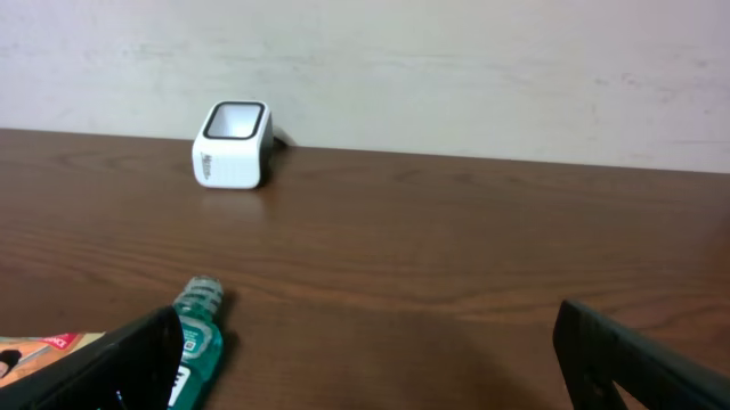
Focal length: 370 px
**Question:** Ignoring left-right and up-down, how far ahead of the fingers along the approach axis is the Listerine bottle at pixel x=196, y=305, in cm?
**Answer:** About 14.9 cm, forward only.

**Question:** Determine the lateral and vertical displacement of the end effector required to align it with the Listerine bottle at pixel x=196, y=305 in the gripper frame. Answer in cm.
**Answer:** Move the gripper 12.6 cm left and 11.6 cm down.

